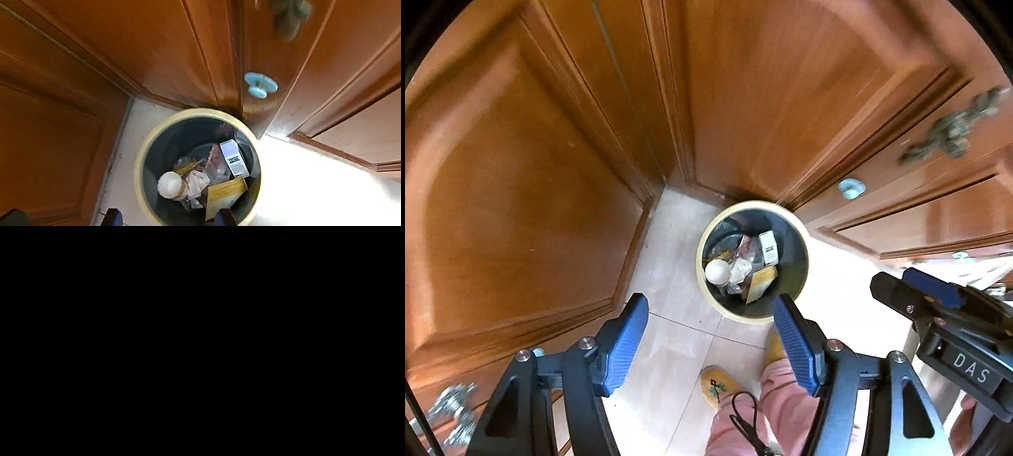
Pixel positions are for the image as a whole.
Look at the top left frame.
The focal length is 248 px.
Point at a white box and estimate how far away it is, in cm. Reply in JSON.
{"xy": [235, 159], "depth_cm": 53.2}
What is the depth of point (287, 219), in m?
0.55
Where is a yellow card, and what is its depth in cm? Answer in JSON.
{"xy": [226, 192], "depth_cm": 52.0}
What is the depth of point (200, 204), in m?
0.55
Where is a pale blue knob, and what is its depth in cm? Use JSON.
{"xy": [260, 85], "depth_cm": 22.3}
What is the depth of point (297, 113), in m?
0.29
